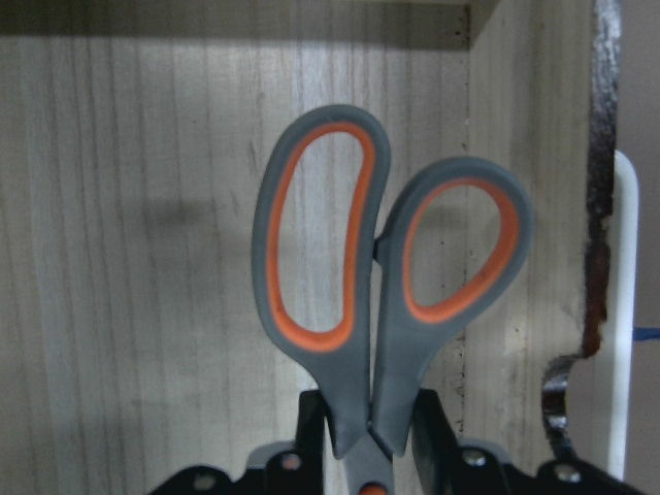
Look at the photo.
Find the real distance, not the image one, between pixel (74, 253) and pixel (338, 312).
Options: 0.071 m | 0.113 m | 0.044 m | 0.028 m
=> 0.113 m
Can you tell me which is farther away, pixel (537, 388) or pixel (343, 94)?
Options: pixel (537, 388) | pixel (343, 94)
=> pixel (343, 94)
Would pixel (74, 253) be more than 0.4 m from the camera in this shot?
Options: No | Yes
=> No
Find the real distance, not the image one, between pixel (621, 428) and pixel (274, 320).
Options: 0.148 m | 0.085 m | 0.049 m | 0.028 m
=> 0.148 m
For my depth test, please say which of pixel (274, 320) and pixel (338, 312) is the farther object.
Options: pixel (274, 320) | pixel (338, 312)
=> pixel (338, 312)
